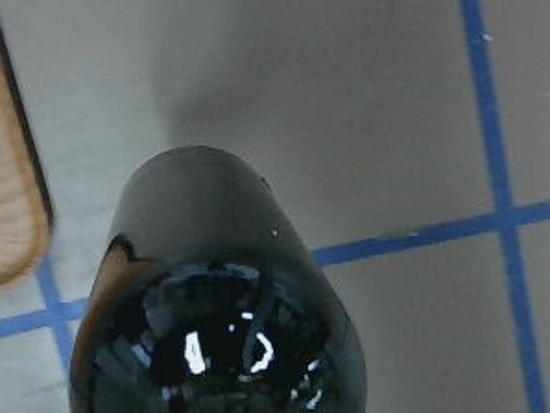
Looking at this photo, what's the depth of the bottle seen at column 211, row 334? No need to be exact. 0.19 meters
Looking at this photo, what's the depth of the spot at column 41, row 194? No need to be exact. 0.44 meters
Looking at this photo, what's the depth of the spot at column 220, row 45? No need to be exact. 0.43 meters
